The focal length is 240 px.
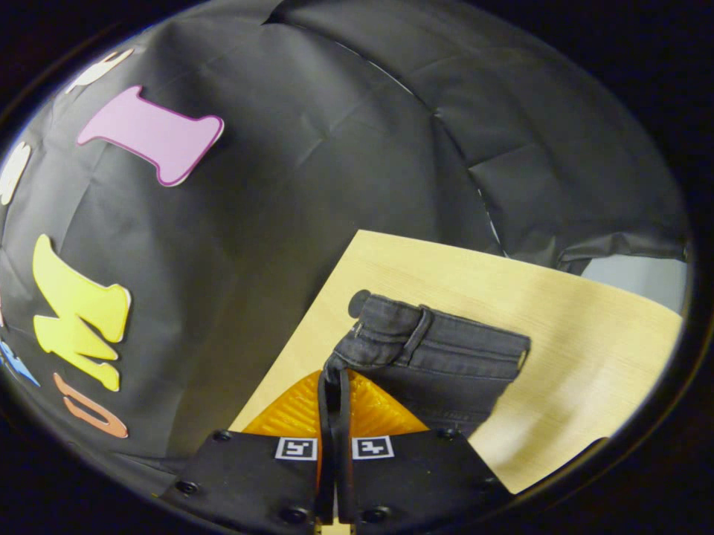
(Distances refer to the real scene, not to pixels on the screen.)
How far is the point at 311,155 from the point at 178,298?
0.403m

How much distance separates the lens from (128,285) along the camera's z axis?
0.265m

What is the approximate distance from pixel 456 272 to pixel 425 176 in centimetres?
34.8

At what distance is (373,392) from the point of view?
0.107 meters

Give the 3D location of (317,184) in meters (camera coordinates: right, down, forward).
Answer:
(-0.077, -0.194, 0.460)

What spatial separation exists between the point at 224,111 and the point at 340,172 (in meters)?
0.286

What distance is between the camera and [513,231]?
74.1 cm

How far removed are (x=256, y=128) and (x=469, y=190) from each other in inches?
24.41

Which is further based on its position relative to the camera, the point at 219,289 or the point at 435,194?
the point at 435,194

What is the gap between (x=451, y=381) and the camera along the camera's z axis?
15.7 centimetres

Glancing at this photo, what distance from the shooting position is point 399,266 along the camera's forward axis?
1.316ft

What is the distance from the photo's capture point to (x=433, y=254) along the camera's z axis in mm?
359

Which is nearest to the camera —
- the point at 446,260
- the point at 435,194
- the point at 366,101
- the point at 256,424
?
the point at 256,424

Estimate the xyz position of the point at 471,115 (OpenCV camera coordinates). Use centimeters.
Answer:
(32.9, -46.7, 46.9)

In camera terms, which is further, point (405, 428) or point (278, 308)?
point (278, 308)

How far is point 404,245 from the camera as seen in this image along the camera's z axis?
41.8 centimetres

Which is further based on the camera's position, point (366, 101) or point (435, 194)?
point (435, 194)

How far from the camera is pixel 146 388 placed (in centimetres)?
30.0

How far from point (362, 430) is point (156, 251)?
40.7cm

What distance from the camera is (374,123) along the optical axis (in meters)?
0.455

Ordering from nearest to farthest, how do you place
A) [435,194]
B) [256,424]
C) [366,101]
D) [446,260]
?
[256,424], [446,260], [366,101], [435,194]

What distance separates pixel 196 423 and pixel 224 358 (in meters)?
0.299

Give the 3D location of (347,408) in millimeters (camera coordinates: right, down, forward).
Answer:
(-2, 72, 91)
